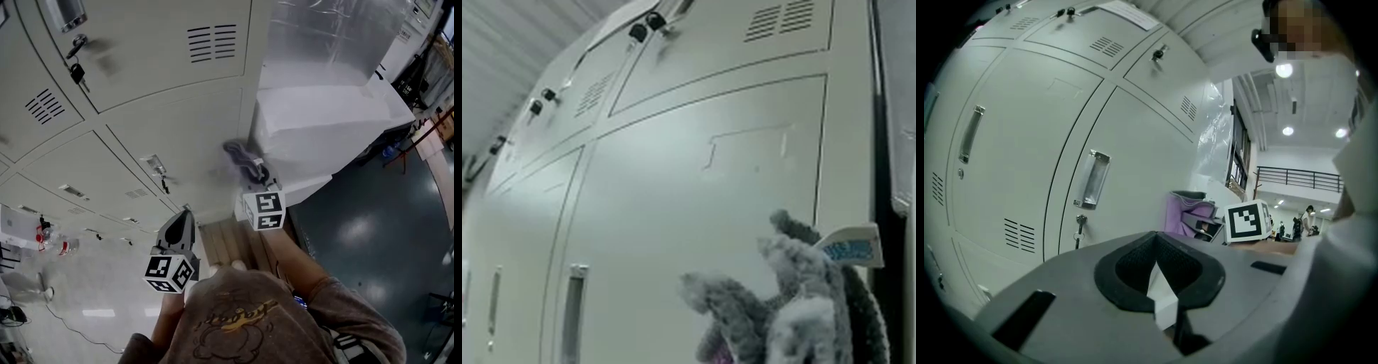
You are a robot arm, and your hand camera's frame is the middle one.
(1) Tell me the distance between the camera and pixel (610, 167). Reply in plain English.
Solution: The distance from the camera to pixel (610, 167) comes out to 299 mm.
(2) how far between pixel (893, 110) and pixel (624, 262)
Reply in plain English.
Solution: The direct distance between pixel (893, 110) and pixel (624, 262) works out to 279 mm.
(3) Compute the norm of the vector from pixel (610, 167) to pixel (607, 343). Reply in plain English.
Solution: The 3D distance between pixel (610, 167) and pixel (607, 343) comes to 168 mm.
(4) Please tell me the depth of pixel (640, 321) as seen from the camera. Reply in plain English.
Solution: From the lens, pixel (640, 321) is about 184 mm away.
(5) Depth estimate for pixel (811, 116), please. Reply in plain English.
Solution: From the viewpoint of this photo, pixel (811, 116) is 174 mm away.
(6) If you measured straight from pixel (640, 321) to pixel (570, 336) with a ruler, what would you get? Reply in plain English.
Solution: In the real scene, pixel (640, 321) and pixel (570, 336) are separated by 102 mm, point to point.
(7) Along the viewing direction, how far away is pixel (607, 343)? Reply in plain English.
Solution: The distance from the camera to pixel (607, 343) comes out to 199 mm.
